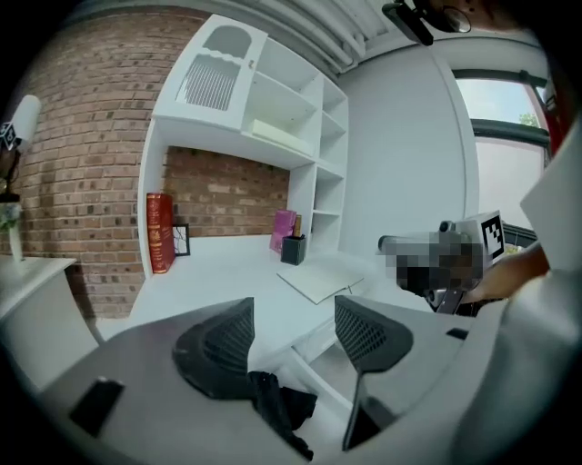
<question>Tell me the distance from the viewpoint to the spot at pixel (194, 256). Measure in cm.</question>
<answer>57.1 cm</answer>
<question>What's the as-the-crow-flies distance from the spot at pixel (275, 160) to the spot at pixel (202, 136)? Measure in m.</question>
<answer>0.384 m</answer>
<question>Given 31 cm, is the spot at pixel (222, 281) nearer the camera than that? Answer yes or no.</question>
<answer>no</answer>
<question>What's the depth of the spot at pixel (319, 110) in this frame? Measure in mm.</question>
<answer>627 mm</answer>
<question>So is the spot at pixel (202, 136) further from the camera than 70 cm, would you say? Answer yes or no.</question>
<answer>no</answer>
